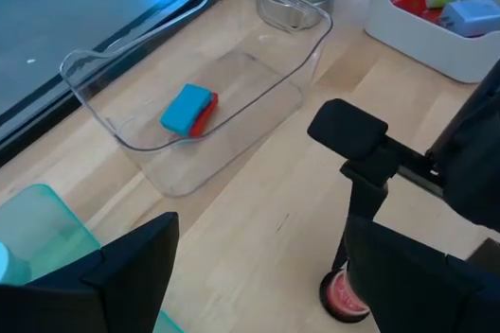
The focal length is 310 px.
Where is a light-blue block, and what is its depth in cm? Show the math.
Position in the image: (184, 110)
Edges: (174, 100), (198, 116)
Apparent size = sqrt((198 - 174)^2 + (116 - 100)^2) = 29 px
Real size ≈ 3.6 cm
Distance from the camera = focal length * real size / apparent size = 310 * 3.6 / 29 = 38.5 cm
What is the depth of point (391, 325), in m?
0.080
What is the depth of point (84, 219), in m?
0.332
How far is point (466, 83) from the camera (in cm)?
40.6
